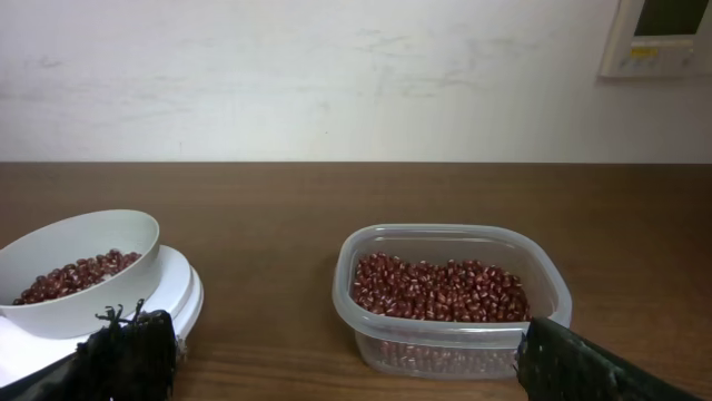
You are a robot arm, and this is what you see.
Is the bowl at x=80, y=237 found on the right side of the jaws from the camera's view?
No.
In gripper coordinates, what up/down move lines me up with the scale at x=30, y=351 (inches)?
Go 5.2 in down.
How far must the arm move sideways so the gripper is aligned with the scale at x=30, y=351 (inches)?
Something like 9.1 in left.
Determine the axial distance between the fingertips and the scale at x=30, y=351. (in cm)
11.4 cm in the pointing direction.
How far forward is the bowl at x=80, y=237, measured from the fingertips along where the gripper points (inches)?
The bowl at x=80, y=237 is 8.2 in ahead.
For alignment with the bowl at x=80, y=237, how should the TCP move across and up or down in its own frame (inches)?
Go 9.8 in left and 3.7 in down.
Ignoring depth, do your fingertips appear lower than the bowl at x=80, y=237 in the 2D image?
Yes.
